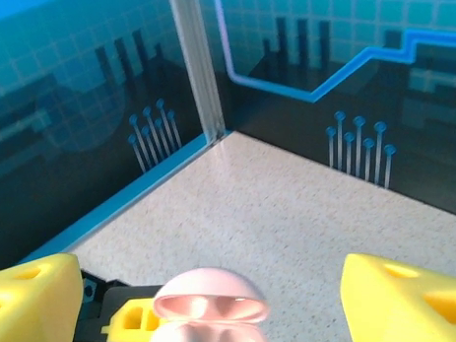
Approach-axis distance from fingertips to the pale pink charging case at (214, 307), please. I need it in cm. 4.2
